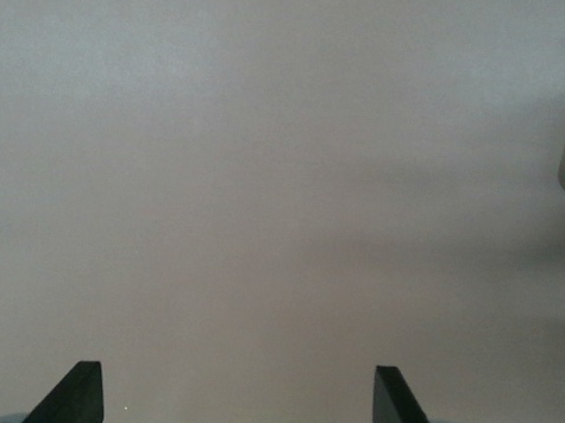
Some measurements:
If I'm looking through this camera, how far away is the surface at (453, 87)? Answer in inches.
22.6 inches
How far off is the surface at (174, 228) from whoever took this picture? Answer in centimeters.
60.4 centimeters
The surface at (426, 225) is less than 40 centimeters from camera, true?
no
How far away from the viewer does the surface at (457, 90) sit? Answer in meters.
0.576 meters
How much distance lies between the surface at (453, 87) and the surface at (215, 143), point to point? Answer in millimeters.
303 millimeters
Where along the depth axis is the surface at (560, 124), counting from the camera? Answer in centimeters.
58.6 centimeters
